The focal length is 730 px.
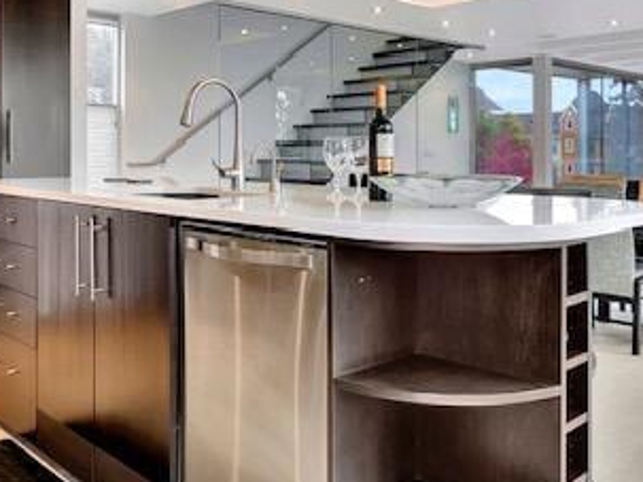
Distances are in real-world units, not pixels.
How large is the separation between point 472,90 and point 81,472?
28.3ft

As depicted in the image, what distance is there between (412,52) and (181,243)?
6800 mm

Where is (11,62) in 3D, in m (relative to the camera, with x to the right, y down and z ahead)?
(-2.00, -1.16, 4.70)

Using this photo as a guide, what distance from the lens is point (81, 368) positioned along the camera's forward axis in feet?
8.61

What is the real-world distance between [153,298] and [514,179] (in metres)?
1.12

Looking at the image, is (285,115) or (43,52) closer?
(43,52)

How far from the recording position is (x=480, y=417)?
185cm

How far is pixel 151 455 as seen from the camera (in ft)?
7.56

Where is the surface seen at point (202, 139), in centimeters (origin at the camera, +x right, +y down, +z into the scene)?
(-104, -90, 641)

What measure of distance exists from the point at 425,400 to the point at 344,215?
1.52 feet

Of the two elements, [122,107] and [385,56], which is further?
[385,56]

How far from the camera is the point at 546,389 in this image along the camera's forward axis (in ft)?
5.42

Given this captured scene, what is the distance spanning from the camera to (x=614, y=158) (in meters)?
11.6

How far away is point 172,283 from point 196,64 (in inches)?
181

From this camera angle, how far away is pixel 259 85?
661cm

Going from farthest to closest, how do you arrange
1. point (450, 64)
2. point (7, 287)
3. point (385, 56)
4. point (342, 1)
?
point (450, 64)
point (385, 56)
point (342, 1)
point (7, 287)

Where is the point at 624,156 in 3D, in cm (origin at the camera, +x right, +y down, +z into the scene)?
(508, -143, 1202)

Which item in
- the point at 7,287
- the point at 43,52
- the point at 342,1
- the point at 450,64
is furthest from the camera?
the point at 450,64

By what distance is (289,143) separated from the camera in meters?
7.09

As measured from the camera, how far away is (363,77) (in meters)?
7.86

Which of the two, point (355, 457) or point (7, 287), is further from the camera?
point (7, 287)

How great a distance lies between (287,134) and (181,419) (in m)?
5.12

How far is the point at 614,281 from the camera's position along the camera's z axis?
3.99 metres
